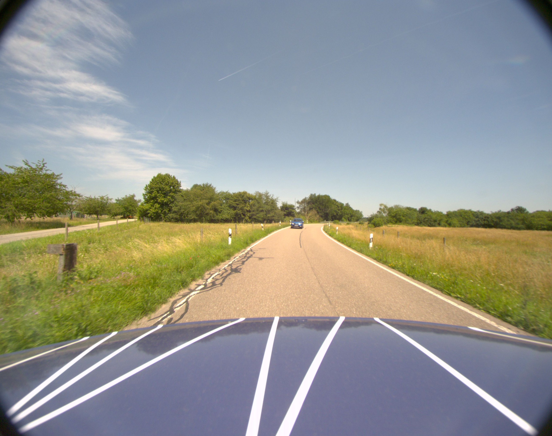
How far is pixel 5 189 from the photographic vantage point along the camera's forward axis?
18.9 meters

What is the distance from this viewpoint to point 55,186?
22.9m

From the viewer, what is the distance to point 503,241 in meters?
23.3

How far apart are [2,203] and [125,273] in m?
27.2

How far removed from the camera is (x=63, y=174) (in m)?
24.0

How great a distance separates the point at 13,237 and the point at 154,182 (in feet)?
115

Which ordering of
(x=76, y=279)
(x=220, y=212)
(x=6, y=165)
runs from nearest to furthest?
(x=76, y=279) → (x=6, y=165) → (x=220, y=212)

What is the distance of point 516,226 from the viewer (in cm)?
7369

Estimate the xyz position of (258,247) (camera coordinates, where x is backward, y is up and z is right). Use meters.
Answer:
(-11.27, -1.56, -1.08)

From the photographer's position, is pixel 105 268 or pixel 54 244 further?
pixel 54 244

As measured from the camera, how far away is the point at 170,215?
47262 mm

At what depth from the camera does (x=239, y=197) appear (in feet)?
190

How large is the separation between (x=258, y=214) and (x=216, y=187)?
1424cm

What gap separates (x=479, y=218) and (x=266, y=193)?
291 ft

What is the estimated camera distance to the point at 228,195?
57.6 m

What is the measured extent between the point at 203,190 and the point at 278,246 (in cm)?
4891

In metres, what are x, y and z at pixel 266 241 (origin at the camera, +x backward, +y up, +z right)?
(-14.08, -1.52, -0.78)

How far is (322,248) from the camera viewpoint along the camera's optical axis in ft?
36.7

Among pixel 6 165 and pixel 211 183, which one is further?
pixel 211 183

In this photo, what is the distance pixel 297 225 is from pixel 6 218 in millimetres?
31250

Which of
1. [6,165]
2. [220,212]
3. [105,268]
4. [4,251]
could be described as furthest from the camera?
[220,212]

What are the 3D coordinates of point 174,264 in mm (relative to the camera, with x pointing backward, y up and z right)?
(-6317, -1447, -3350)

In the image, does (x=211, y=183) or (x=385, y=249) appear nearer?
(x=385, y=249)
